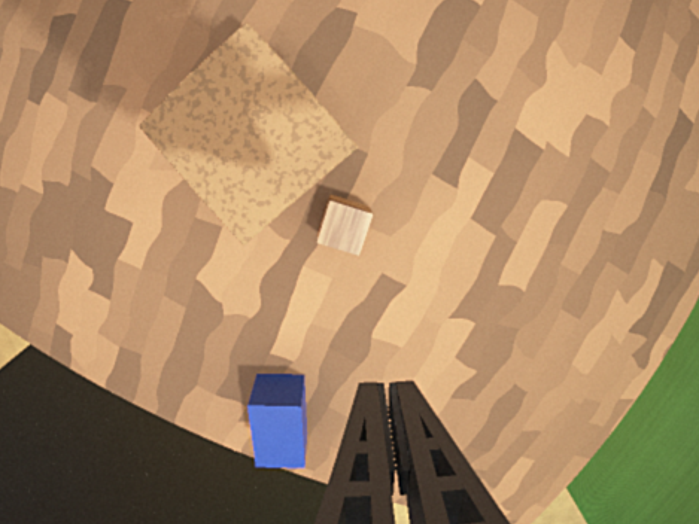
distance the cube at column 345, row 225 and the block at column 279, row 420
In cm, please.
14.9 cm.
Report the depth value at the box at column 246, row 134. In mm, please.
211 mm.
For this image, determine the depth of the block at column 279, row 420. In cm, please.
30.3 cm.
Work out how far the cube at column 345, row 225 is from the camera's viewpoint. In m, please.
0.278 m.
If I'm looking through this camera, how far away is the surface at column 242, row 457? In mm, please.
713 mm.
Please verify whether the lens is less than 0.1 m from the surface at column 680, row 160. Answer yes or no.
No.
